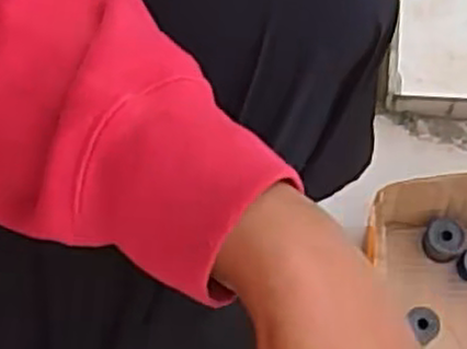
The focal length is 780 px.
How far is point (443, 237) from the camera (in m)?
0.755
